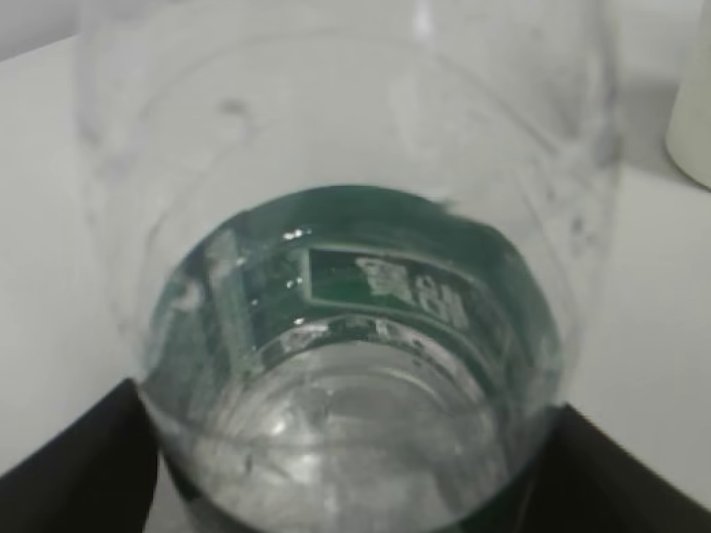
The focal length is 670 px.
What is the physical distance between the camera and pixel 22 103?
302 mm

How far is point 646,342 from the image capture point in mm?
199

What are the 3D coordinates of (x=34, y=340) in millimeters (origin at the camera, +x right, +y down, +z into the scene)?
(-97, 22, 201)

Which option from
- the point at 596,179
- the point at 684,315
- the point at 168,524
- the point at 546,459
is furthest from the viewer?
the point at 596,179

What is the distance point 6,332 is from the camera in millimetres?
203

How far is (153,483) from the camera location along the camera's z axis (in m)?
0.107

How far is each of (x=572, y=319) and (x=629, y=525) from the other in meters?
0.131

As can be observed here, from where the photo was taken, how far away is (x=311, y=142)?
10.99 inches

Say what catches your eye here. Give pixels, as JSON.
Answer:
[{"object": "bottle", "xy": [352, 315]}]

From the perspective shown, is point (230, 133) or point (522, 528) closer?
point (522, 528)

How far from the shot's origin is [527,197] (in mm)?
250

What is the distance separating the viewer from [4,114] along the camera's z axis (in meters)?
0.295

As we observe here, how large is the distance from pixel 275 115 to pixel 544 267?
0.137 m

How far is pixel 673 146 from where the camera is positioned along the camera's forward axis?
255 mm

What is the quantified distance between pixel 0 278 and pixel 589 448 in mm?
195

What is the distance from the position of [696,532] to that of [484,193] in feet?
0.600

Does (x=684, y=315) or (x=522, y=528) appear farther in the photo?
(x=684, y=315)

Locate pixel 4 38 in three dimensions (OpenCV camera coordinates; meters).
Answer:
(-0.183, -0.119, 0.340)
